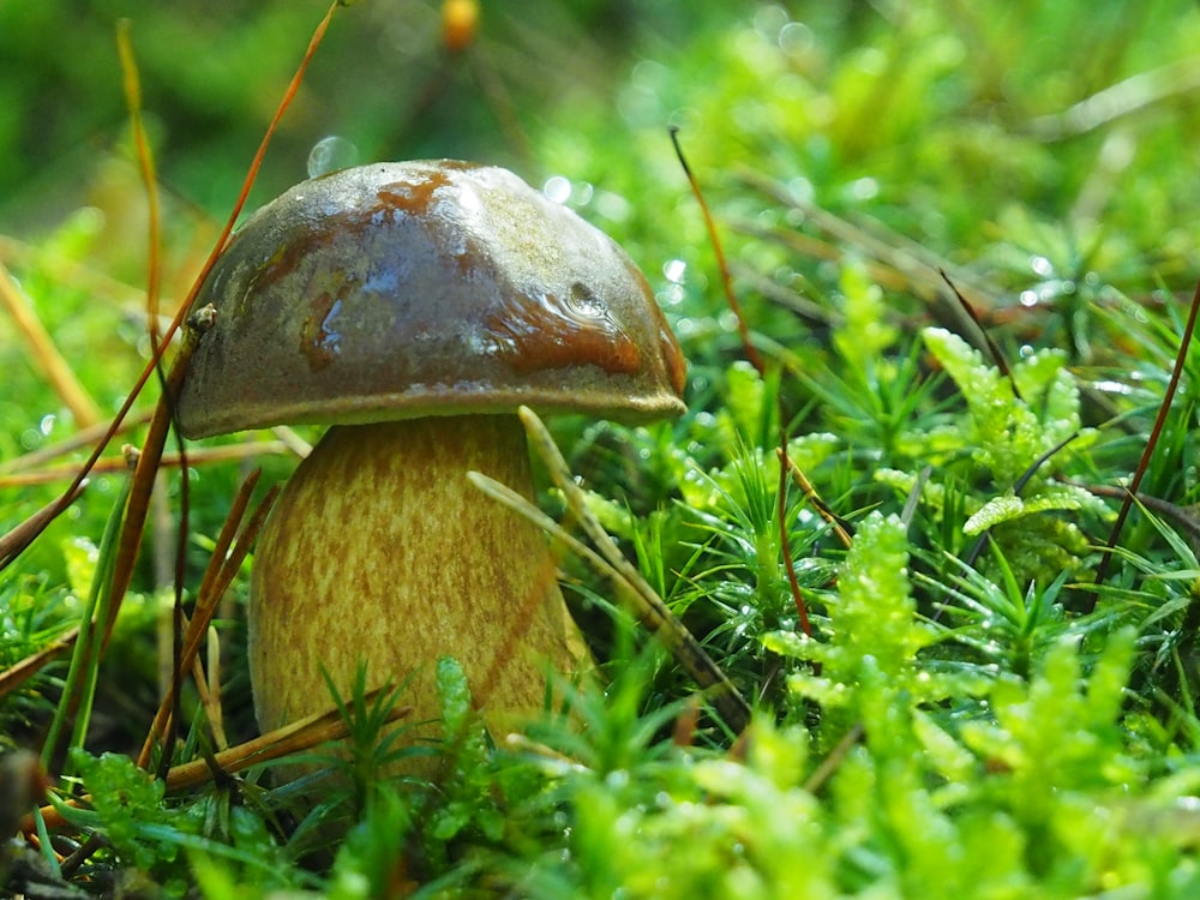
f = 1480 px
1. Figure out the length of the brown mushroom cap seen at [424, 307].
About 0.051m
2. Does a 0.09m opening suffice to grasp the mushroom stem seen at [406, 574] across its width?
Yes
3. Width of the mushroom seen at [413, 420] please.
About 0.059m
